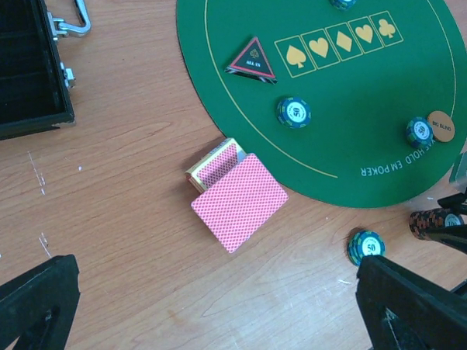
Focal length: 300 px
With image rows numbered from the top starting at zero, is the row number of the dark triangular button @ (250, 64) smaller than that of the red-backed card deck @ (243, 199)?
yes
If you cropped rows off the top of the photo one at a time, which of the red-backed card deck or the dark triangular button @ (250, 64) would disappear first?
the dark triangular button
